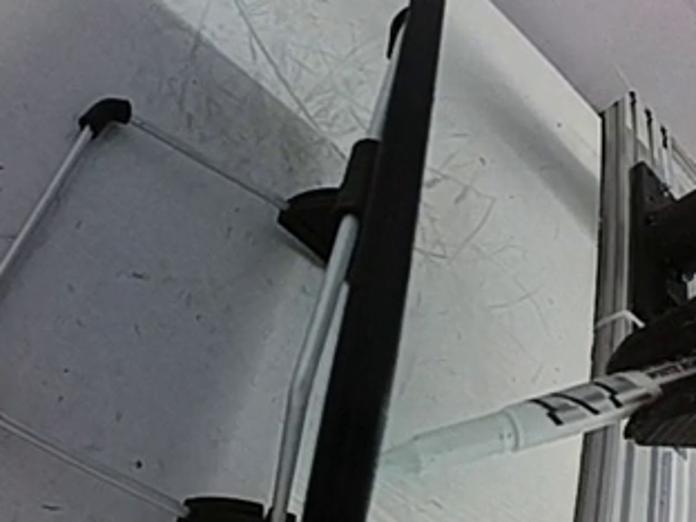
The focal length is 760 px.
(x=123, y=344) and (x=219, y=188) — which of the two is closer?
(x=123, y=344)

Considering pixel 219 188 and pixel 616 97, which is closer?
pixel 219 188

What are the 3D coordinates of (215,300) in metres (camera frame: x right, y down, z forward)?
(-0.056, 0.017, 0.320)

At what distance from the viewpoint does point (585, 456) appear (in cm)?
44.8

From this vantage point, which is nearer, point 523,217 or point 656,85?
point 523,217

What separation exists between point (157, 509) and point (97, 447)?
0.032m

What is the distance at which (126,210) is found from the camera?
0.309 m

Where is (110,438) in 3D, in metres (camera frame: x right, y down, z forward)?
(-0.085, 0.065, 0.261)

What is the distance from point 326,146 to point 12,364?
0.726 feet

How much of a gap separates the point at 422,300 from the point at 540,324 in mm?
109

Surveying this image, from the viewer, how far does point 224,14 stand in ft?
1.339

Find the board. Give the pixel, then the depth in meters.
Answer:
(409,119), 0.100 meters

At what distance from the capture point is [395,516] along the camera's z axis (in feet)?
1.085

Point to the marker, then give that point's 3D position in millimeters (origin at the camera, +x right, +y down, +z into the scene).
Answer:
(572, 413), at (48, 33, 156)

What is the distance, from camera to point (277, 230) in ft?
1.187

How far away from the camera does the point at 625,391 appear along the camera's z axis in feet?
0.520

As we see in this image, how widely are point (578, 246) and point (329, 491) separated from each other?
0.515m

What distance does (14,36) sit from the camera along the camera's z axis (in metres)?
0.307

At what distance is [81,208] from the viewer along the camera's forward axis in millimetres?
295
